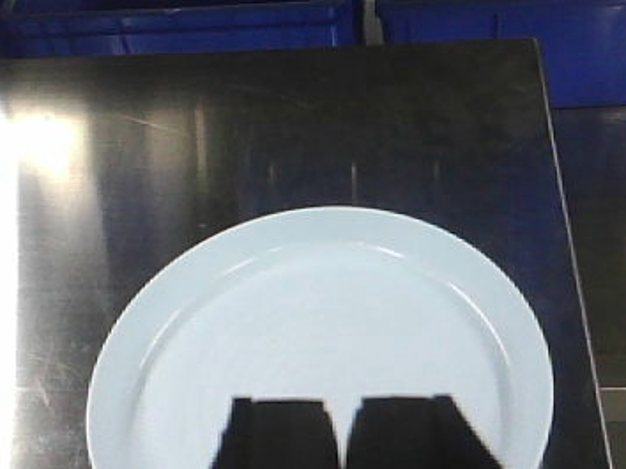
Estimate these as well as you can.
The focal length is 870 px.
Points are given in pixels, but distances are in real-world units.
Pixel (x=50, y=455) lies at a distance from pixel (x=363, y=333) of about 5.5 in.
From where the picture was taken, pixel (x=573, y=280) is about 15.6 in away.
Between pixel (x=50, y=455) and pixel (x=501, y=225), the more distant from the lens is pixel (x=501, y=225).
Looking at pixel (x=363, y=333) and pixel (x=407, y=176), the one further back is pixel (x=407, y=176).
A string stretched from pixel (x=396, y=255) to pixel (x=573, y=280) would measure 3.2 in.
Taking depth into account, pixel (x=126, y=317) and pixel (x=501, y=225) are 7.2 in apart.
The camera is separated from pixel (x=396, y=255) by 16.0 in.
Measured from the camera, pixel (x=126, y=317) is 15.1 in away.
